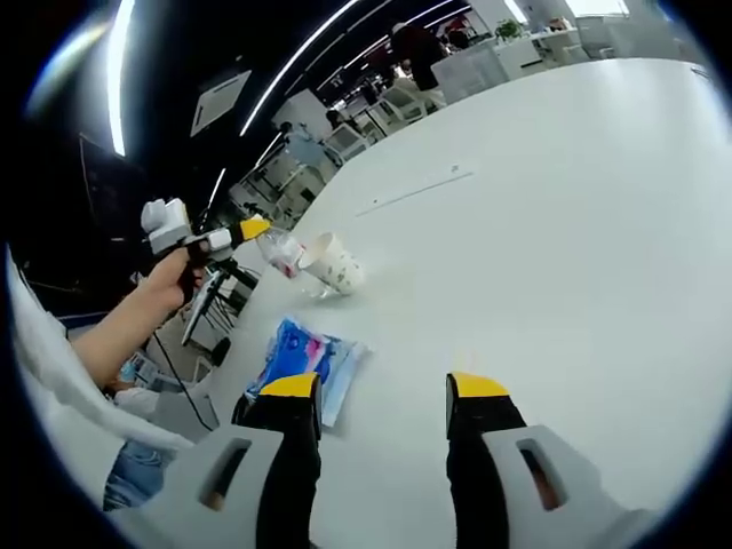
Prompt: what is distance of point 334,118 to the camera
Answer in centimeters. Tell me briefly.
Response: That's 274.7 centimeters.

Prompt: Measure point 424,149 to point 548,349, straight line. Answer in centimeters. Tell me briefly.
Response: Looks like 56.6 centimeters.

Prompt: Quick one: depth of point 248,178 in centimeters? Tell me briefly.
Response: About 480.2 centimeters from the camera.

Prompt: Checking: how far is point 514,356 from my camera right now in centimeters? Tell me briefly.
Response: Close to 15.7 centimeters.

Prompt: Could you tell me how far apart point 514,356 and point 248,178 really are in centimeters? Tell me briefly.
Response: approx 599.6 centimeters

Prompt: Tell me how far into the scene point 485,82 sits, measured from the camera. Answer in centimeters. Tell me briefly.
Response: Its depth is about 98.8 centimeters.

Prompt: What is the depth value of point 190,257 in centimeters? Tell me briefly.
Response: 24.7 centimeters, roughly.

